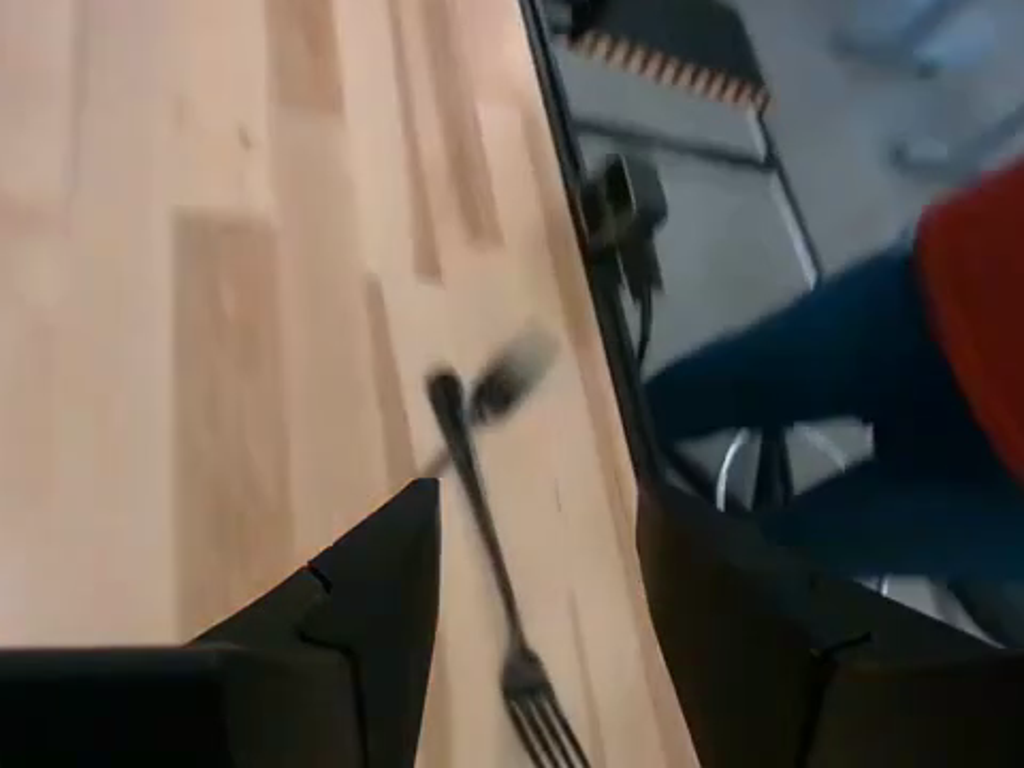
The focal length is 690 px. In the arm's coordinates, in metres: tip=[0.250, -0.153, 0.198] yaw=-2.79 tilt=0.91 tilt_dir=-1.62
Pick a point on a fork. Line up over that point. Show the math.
Fork: pixel (538, 717)
Going straight down, the gripper lands at: (274, 645)
Error right in the picture ≈ 0.118 m
Error up in the picture ≈ -0.025 m
Picture right, in the arm's axes = (cos(yaw), sin(yaw)) = (cos(-2.79), sin(-2.79)) = (-0.939, -0.344)
Picture up, in the arm's axes = (-sin(yaw), cos(yaw)) = (0.344, -0.939)
Move = error right · picture right + error up · picture up = 0.118 · (-0.939, -0.344) + (-0.025) · (0.344, -0.939) = (-0.119, -0.017) m
New position = tip + move = (0.250, -0.153) + (-0.119, -0.017) = (0.131, -0.170) m
Length of the move = √((-0.119)² + (-0.017)²) = 0.120 m
Lined up before moving (within 0.02 m)? 0.120 ≥ 0.02, so no
